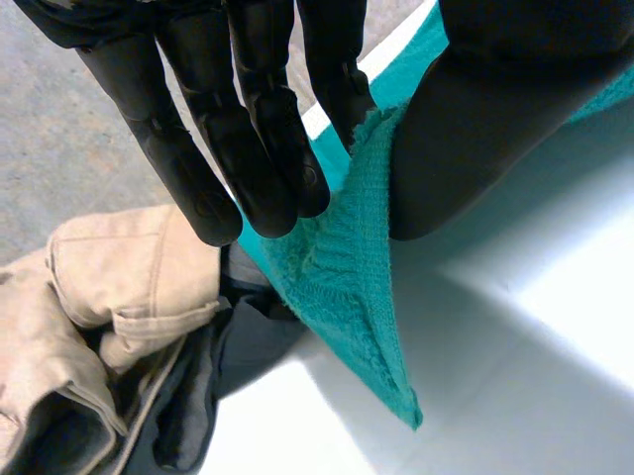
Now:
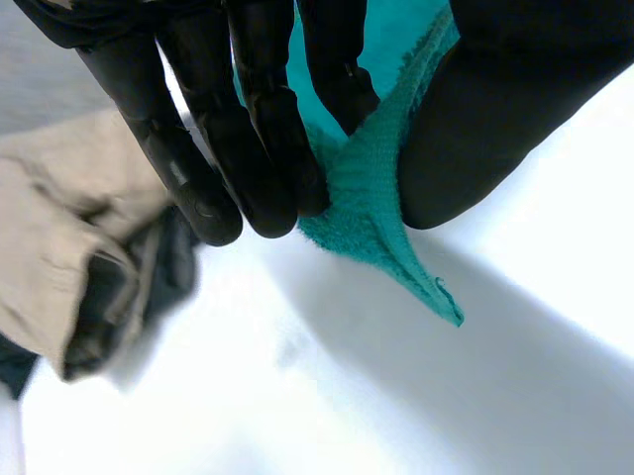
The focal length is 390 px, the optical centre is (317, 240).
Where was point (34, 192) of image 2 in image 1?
[43, 292]
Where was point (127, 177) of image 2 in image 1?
[141, 286]
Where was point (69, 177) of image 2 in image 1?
[79, 278]
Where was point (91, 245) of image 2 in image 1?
[55, 380]
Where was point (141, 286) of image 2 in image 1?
[124, 445]
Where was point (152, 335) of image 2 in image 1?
out of view
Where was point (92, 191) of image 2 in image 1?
[96, 301]
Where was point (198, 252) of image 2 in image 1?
[221, 405]
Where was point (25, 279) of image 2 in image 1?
out of view
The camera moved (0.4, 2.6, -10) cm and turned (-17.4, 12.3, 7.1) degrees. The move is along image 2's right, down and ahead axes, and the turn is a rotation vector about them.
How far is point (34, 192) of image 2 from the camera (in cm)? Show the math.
In image 1: (43, 292)
Lens distortion: small
Without the rotation = (43, 292) rotated by (17.4, -12.3, -7.1) degrees = (-100, 217)
Disparity in x = -100 − 34 = -134 px
Pixels from centre = -100 − 317 = -417 px
Depth = (focal length × move right − pixels from centre × move ahead) ÷ disparity = (390 × 0.4 − (-417) × (-10)) ÷ (-134) = (156 − 4170) ÷ (-134) = -4014 ÷ (-134) = 30.0 cm
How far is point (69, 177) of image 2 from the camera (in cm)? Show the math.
In image 1: (79, 278)
Lens distortion: small
Without the rotation = (79, 278) rotated by (17.4, -12.3, -7.1) degrees = (-57, 195)
Disparity in x = -57 − 69 = -126 px
Pixels from centre = -57 − 317 = -374 px
Depth = (focal length × move right − pixels from centre × move ahead) ÷ disparity = (390 × 0.4 − (-374) × (-10)) ÷ (-126) = (156 − 3740) ÷ (-126) = -3584 ÷ (-126) = 28.4 cm
